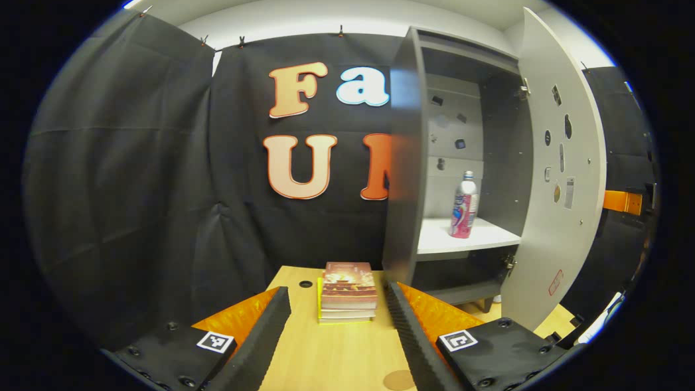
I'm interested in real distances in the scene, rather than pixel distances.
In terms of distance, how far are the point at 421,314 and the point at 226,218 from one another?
1053 millimetres

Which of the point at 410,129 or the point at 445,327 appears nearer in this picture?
the point at 445,327

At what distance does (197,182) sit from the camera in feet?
2.611

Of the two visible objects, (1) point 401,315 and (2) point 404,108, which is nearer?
(1) point 401,315

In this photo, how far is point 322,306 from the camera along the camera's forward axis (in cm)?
58.0

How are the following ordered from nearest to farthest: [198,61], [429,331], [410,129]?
[429,331]
[410,129]
[198,61]

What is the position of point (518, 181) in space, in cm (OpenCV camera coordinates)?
(54.7, -4.9, 51.9)

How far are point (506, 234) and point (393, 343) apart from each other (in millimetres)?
519

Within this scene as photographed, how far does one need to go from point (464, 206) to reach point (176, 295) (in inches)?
45.02

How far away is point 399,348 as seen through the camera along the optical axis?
0.464m

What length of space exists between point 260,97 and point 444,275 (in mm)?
1195

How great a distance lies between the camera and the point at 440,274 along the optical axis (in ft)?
2.241

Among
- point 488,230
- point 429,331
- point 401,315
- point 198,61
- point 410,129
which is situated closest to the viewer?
point 429,331

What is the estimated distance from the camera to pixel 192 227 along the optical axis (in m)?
0.756

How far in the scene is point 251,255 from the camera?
3.361 ft

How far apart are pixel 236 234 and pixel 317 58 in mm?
1097

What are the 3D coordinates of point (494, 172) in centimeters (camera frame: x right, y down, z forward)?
(55.1, -9.7, 66.0)

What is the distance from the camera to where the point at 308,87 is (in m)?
0.893

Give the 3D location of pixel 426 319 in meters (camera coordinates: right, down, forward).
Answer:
(0.044, 0.078, 0.094)

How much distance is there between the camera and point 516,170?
1.749 feet

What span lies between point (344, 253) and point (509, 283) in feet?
2.472

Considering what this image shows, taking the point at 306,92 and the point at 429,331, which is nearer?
the point at 429,331

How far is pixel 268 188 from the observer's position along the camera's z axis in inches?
38.48
